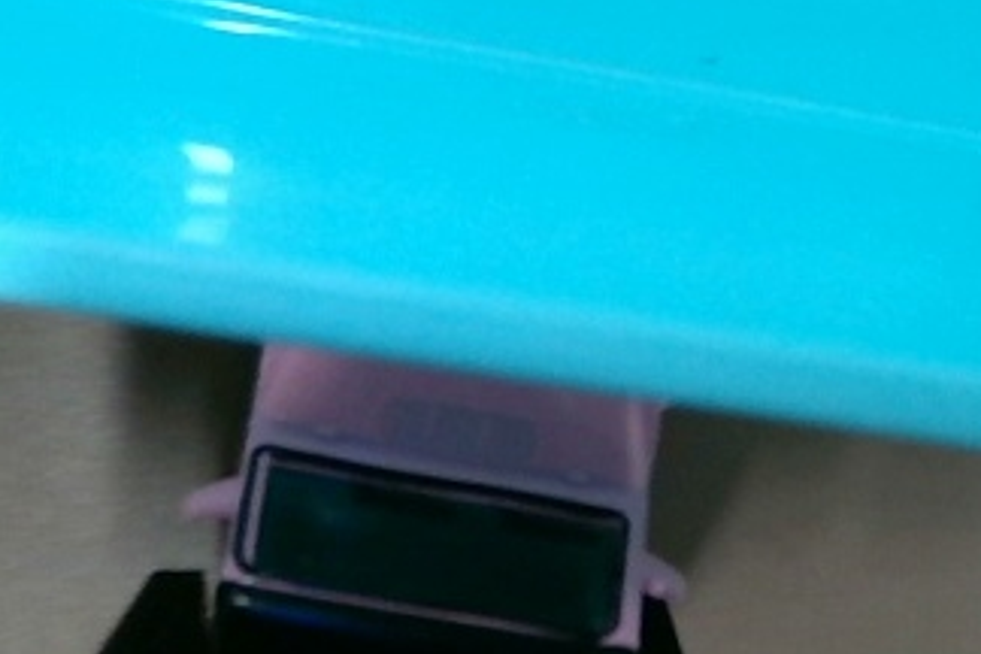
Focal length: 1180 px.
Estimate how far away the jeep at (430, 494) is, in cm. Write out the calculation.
Physical size ≈ 4.5 cm
Edge pixels: (244, 465), (642, 527)
Size in pixels = sqrt((642 - 244)^2 + (527 - 465)^2) = 403 px
Depth = focal length * physical size / size in pixels = 1180 * 4.5 / 403 = 13.2 cm
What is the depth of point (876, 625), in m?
0.173
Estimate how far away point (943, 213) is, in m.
0.127
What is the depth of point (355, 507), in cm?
12.9
